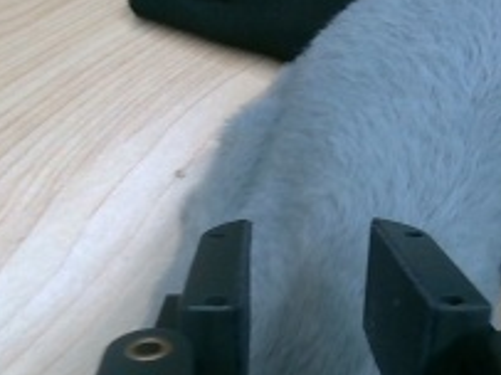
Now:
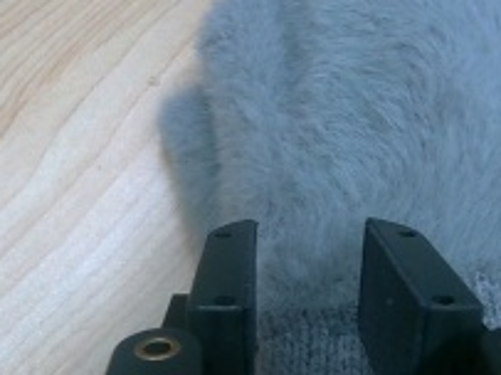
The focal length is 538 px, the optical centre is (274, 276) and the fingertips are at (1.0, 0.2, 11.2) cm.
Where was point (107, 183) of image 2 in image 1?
[134, 273]
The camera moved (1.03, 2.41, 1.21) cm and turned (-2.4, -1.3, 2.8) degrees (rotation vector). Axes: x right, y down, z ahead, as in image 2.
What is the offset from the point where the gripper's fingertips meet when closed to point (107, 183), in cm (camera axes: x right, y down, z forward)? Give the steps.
In image 1: (134, 273)
Lens distortion: small
With the camera's turn undone = (134, 273) rotated by (2.4, 1.3, -2.8) degrees = (146, 257)
Disparity in y = 257 - 183 = 74 px
Pixels from centre = 257 - 276 = -19 px
Depth = (focal length × move down - pixels from centre × move ahead) / disparity = (538 × 2.41 - (-19) × 1.21) / 74 = (1296.58 - (-22.99)) / 74 = 1319.57 / 74 = 17.8 cm
Right of the camera = (x - centre x) × depth / focal length = (107 - 274) × 17.8 / 538 = -5.5 cm
Down from the camera = (y - centre y) × depth / focal length = (183 - 276) × 17.8 / 538 = -3.1 cm
From the fingertips = (right, down, depth) - fingertips = (-5.5, -3.1, 17.8) - (1.0, 0.2, 11.2) = (-6.5, -3.3, 6.6) cm
Would closing now pinch that exact spot? no
